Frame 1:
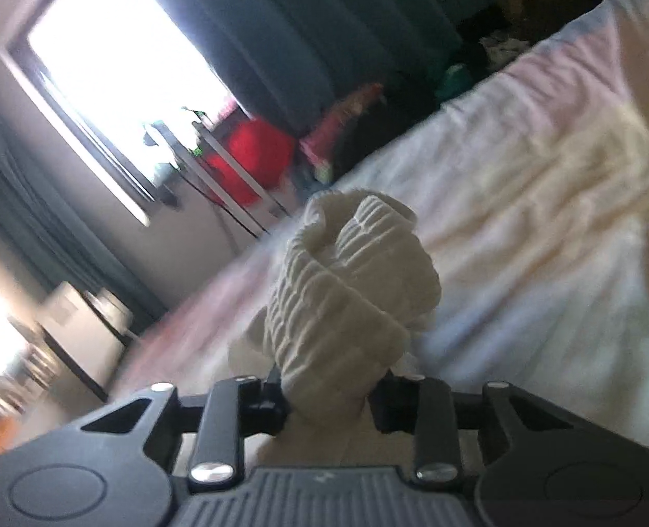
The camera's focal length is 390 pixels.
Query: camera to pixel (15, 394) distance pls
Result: Approximately 1.42 m
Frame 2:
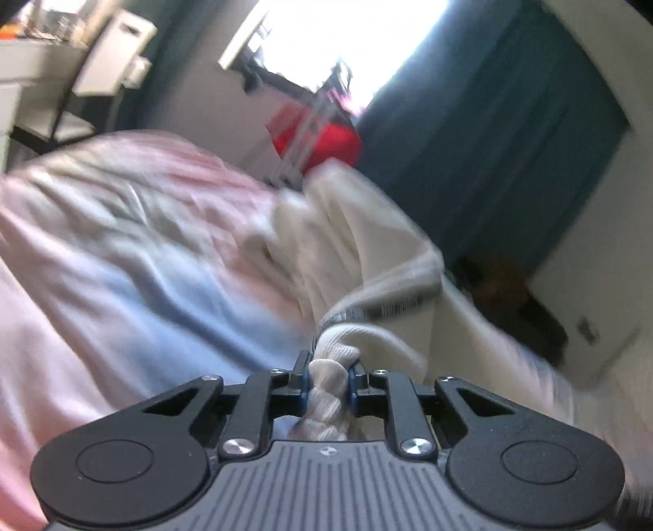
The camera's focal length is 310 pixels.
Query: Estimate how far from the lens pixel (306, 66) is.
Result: Approximately 1.57 m
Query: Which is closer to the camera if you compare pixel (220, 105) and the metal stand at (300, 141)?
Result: The metal stand at (300, 141)
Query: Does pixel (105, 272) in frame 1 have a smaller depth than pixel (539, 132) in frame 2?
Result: No
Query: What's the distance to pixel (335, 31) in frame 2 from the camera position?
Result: Approximately 1.47 m
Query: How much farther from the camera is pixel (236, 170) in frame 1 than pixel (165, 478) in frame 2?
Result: 1.33 m
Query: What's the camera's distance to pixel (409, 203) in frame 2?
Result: Approximately 1.72 m
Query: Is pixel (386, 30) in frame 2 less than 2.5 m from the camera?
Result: Yes
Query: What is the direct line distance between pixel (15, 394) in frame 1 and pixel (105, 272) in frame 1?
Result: Approximately 1.03 m
